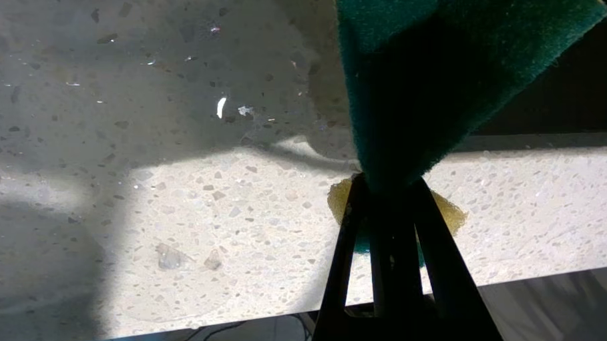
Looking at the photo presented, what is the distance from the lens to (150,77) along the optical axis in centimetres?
13.1

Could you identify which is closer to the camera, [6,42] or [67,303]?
[6,42]

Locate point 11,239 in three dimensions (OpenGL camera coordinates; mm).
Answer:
(-101, -25, -159)

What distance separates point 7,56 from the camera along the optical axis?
12.2 centimetres

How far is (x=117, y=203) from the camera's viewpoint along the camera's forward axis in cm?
15.8

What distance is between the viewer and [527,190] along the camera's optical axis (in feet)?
0.64

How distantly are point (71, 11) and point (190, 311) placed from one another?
0.452ft

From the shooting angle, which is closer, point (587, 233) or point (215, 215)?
point (215, 215)

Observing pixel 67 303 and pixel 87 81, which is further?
pixel 67 303

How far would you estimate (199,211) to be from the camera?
16.6 centimetres

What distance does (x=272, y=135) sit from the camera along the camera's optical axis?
0.496 feet

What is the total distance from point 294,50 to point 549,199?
0.15m

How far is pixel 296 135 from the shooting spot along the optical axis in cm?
15.3

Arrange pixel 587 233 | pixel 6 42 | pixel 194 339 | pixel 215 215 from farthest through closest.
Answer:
pixel 194 339, pixel 587 233, pixel 215 215, pixel 6 42

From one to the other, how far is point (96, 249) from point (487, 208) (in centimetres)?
16.8

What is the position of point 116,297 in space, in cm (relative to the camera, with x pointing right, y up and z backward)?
(-7.9, -5.5, -18.9)

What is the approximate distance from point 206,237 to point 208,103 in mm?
60

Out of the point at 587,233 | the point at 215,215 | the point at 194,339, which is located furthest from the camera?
the point at 194,339

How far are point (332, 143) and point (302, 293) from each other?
0.09 metres

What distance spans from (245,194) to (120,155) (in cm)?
4.4

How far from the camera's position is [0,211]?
151 mm

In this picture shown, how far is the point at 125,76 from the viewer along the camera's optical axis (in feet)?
0.43

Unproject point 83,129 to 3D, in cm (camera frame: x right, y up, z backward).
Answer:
(-6.5, 1.2, -13.8)
